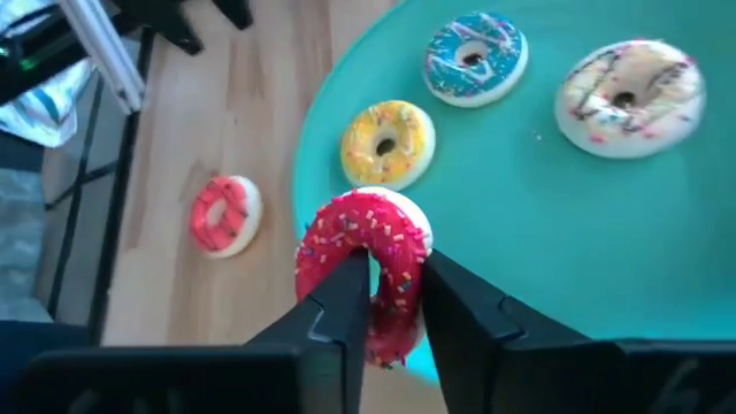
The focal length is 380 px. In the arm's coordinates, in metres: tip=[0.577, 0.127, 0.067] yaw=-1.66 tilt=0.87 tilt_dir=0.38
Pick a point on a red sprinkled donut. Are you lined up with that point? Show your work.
Red sprinkled donut: pixel (367, 267)
Where the gripper would land if it went straight down: (402, 271)
Error right in the image ≈ -0.001 m
Error up in the image ≈ -0.003 m
Image right, in the arm's axes = (cos(yaw), sin(yaw)) = (cos(-1.66), sin(-1.66)) = (-0.089, -0.996)
Image up, in the arm's axes = (-sin(yaw), cos(yaw)) = (0.996, -0.089)
Move = error right × image right + error up × image up = -0.001 × (-0.089, -0.996) + (-0.003) × (0.996, -0.089) = (-0.003, 0.001) m
Target = tip + move = (0.577, 0.127) + (-0.003, 0.001) = (0.574, 0.128) m
Distance to move = √((-0.003)² + 0.001²) = 0.003 m
Lined up (within 0.02 m)? 0.003 < 0.02, so yes
